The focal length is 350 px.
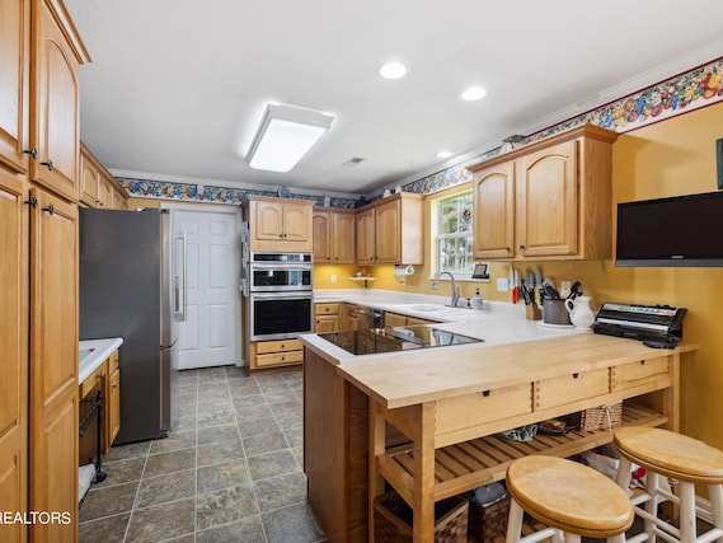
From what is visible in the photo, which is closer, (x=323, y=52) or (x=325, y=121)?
(x=323, y=52)

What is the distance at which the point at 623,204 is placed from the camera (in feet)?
6.90

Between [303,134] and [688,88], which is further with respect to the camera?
[303,134]

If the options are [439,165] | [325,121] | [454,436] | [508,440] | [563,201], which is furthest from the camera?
[439,165]

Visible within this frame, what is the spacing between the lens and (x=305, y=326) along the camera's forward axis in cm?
450

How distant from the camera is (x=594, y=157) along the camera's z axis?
2171mm

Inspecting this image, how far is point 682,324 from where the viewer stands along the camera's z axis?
76.7 inches

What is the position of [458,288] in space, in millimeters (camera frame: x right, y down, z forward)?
(1009, 174, 3681)

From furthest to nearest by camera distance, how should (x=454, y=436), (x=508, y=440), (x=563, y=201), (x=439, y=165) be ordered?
(x=439, y=165) > (x=563, y=201) > (x=508, y=440) > (x=454, y=436)

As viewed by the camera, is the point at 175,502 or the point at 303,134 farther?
the point at 303,134

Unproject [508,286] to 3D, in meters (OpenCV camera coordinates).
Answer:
(1.27, 0.13, 3.05)

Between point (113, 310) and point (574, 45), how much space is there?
329 cm

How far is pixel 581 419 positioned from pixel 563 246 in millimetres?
1030

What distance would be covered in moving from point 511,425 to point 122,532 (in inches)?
76.5

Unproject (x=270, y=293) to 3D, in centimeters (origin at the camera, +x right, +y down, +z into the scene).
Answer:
(-112, 27, 433)

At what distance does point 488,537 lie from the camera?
1.36 meters

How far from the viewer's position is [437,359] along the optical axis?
5.08ft

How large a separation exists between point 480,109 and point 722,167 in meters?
1.39

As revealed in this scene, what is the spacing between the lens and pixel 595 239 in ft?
7.18

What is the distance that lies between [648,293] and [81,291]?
3651mm

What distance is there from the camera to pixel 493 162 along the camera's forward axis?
269 centimetres

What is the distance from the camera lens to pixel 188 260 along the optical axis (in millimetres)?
4627

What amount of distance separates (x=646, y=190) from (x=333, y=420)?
2.21m
